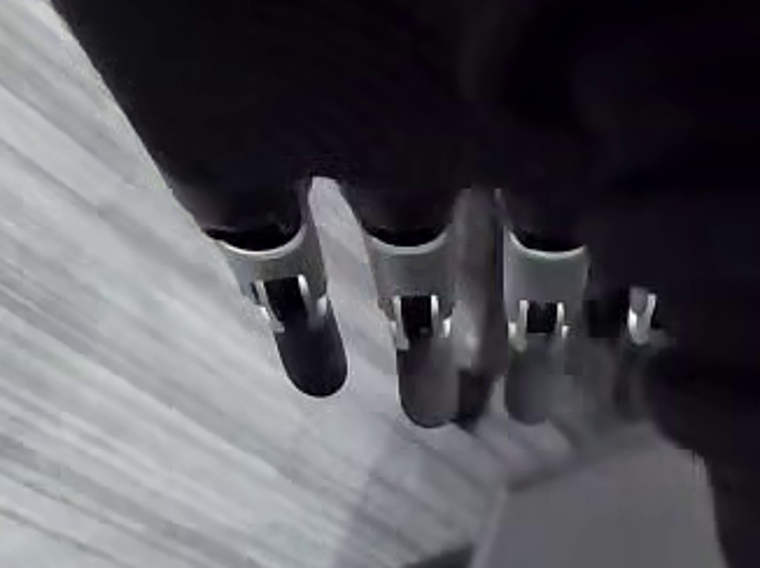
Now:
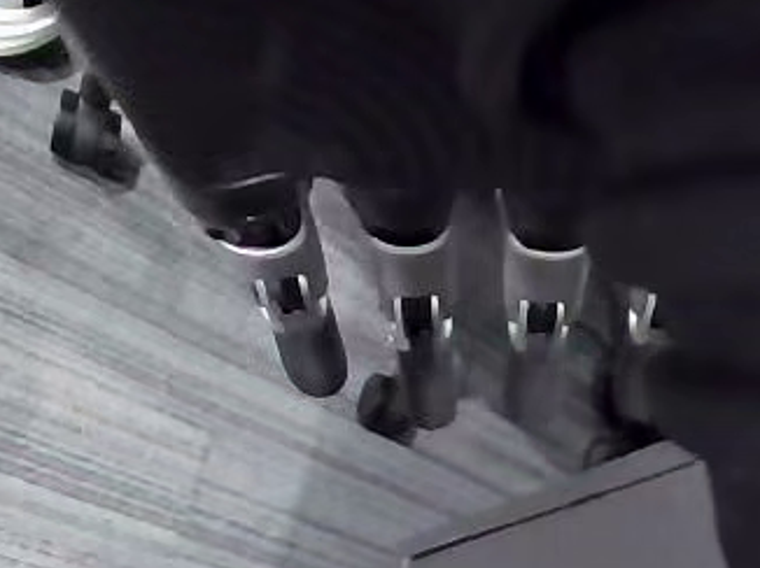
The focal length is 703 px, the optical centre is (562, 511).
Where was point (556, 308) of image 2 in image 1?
on the gripper
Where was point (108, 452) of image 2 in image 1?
[234, 387]
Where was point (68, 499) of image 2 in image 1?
[198, 419]
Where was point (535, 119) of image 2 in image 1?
on the gripper
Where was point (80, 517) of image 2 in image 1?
[205, 437]
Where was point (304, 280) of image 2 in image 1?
on the gripper
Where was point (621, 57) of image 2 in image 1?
on the gripper
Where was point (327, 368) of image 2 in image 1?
on the gripper
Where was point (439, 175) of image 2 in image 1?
on the gripper
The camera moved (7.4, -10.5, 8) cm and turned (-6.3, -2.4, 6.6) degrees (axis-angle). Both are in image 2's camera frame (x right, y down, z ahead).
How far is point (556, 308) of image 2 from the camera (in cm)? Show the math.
Match in image 1: it moves with the camera, so can't triangulate
Depth by eye ≈ 16.2 cm
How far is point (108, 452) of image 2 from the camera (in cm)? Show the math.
Match in image 1: (234, 387)
Lens distortion: small
With the camera's turn undone = (234, 387) rotated by (6.3, 2.4, -6.6) degrees = (246, 346)
Disparity in x = 246 − 108 = 138 px
Pixels from centre = 246 − 562 = -316 px
Depth = (focal length × move right − pixels from centre × move ahead) ÷ disparity = (703 × 7.4 − (-316) × 8) ÷ 138 = (5202.2 − (-2528)) ÷ 138 = 7730.2 ÷ 138 = 56.0 cm
